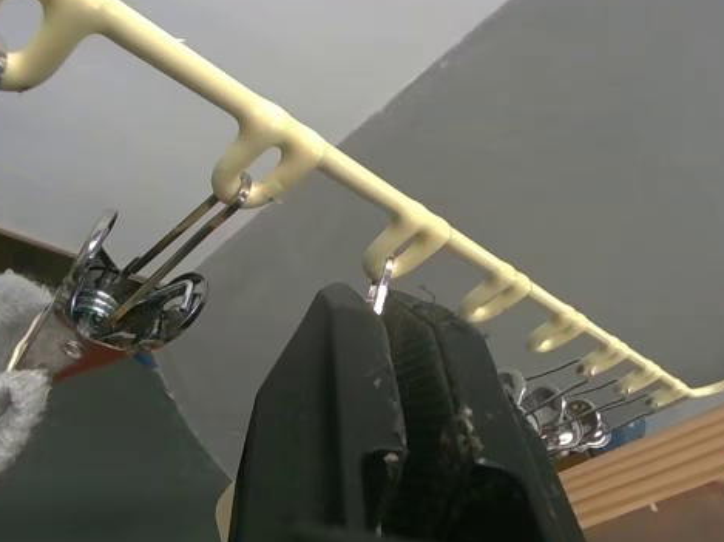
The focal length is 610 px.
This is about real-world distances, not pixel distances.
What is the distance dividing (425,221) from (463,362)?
0.051 metres

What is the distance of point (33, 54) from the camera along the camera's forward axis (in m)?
0.087

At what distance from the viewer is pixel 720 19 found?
0.581 meters

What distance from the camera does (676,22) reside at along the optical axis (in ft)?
2.000

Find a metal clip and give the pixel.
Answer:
(377,287)

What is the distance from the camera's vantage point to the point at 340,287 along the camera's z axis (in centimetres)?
8.7

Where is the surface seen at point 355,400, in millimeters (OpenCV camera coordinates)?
(-1, 15, 68)

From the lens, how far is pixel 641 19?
634 millimetres

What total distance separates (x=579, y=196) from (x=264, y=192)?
61.6 centimetres

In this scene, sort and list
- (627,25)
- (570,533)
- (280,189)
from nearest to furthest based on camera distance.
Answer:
(570,533) < (280,189) < (627,25)

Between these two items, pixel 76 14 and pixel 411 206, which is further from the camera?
pixel 411 206

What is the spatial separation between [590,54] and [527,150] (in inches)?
4.66

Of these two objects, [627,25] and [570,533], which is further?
[627,25]

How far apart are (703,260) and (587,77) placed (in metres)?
0.228

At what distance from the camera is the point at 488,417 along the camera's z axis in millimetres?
71

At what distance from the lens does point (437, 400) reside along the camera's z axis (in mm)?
73

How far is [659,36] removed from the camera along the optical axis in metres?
0.619

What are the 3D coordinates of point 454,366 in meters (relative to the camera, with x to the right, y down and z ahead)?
(0.011, 0.012, 0.076)
